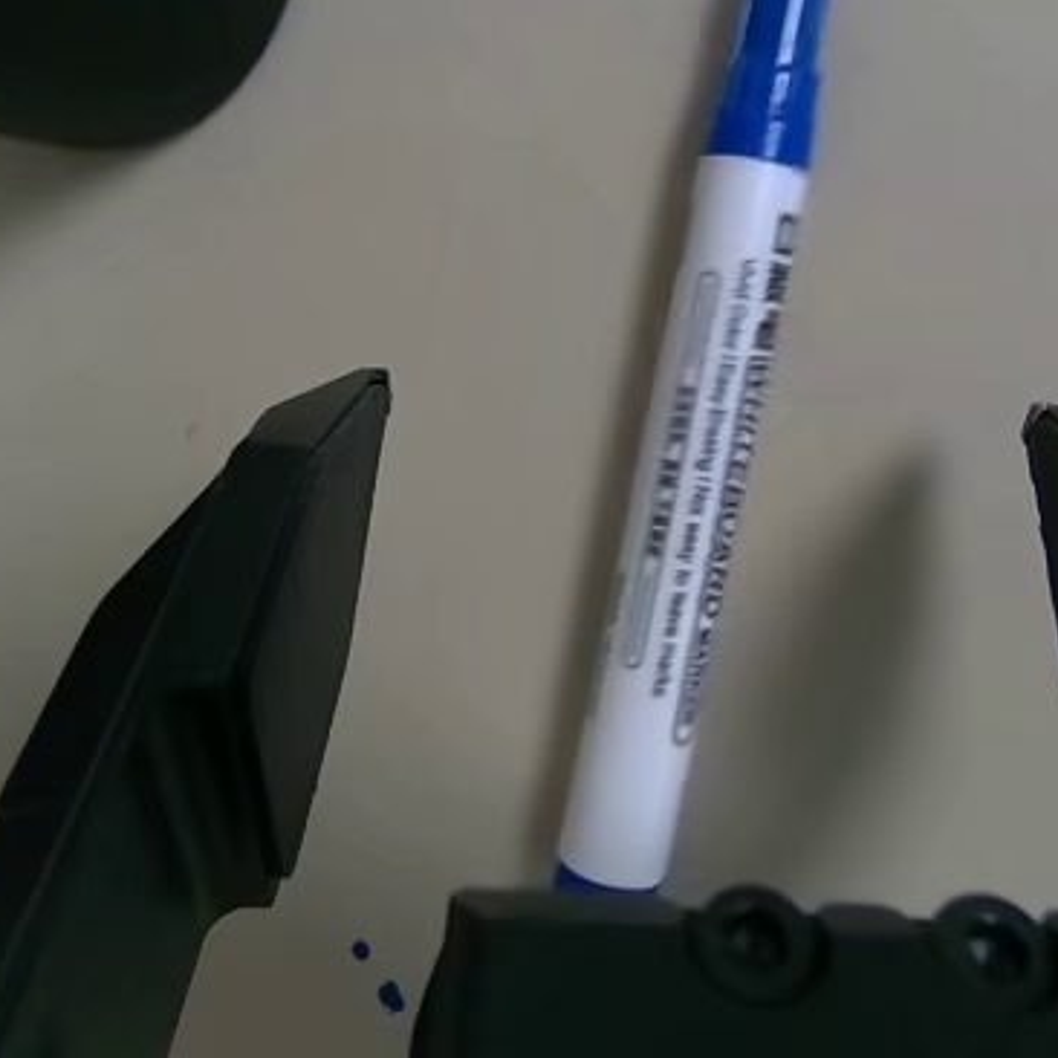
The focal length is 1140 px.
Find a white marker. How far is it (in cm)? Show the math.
Pixel: (753, 174)
Endpoints: (653, 387), (761, 409)
Apparent span = sqrt((761 - 653)^2 + (409 - 387)^2) = 110 px
True span ≈ 1.5 cm
Depth = focal length * true span / apparent span = 1140 * 1.5 / 110 = 15.5 cm
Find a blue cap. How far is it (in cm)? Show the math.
Pixel: (770, 91)
Endpoints: (740, 25), (823, 36)
Apparent span = sqrt((823 - 740)^2 + (36 - 25)^2) = 84 px
True span ≈ 1.1 cm
Depth = focal length * true span / apparent span = 1140 * 1.1 / 84 = 14.9 cm
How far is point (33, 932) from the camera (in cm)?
6.3
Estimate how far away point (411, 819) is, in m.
0.179
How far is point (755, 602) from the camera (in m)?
0.167
